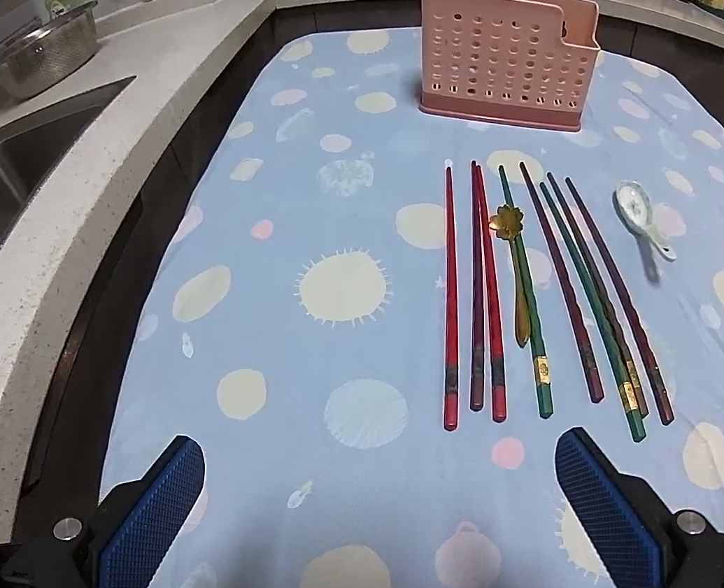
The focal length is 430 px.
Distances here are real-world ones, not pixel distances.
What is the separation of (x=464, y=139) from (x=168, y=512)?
41.2 centimetres

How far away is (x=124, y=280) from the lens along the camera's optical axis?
0.347 metres

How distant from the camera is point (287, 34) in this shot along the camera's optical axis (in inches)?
31.48

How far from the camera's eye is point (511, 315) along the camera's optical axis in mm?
282

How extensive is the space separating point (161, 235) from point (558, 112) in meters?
0.449

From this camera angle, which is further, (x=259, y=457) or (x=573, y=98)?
(x=573, y=98)

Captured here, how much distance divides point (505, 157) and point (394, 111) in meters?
0.136

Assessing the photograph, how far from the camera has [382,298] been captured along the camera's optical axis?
298 mm

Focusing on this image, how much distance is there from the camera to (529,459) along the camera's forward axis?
0.725 feet

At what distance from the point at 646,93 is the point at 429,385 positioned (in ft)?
1.837

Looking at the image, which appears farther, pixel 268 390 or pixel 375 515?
pixel 268 390

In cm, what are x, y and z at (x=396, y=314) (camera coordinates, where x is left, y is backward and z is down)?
(-2.3, -28.9, 1.4)

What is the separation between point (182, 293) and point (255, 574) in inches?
8.31

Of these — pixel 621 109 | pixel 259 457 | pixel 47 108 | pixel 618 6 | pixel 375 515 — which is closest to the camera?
pixel 375 515

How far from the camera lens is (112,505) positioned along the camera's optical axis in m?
0.073

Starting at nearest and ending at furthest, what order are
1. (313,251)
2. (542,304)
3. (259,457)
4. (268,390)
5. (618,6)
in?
(259,457)
(268,390)
(542,304)
(313,251)
(618,6)

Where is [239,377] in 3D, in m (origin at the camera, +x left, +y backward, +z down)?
(0.080, -0.269, 0.054)

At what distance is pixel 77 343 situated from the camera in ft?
0.938

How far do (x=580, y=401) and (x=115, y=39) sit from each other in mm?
1034

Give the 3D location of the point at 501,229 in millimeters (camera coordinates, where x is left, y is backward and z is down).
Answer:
(-110, -326, -51)

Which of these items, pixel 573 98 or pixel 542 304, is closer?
pixel 542 304

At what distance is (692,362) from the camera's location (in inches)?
9.50

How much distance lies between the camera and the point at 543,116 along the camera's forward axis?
412 millimetres
